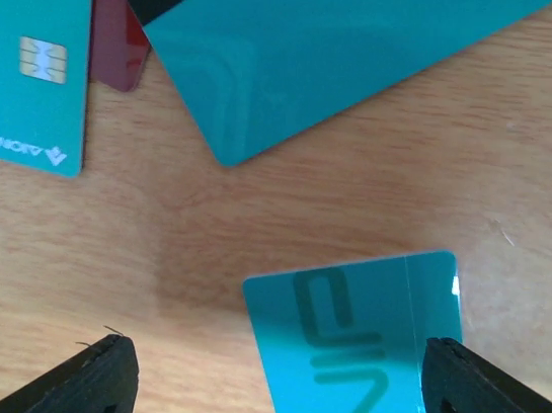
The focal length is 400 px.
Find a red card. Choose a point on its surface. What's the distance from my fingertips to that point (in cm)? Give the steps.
Where the fingertips would meet: at (279, 360), depth ~ 9.5 cm
Red card: at (121, 46), depth ~ 8.7 cm
Ahead = object depth - fingertip depth = 8.7 - 9.5 = -0.8 cm
Right of the fingertips ~ -3.5 cm
Down from the fingertips ~ -7.2 cm
Distance = sqrt(ahead**2 + right**2 + down**2) = sqrt((-0.8)**2 + (-3.5)**2 + (-7.2)**2) = 8.0 cm
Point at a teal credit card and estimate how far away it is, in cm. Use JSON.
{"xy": [343, 329], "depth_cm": 10.5}
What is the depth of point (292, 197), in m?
0.10
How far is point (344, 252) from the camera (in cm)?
9.8
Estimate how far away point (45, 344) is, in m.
0.12
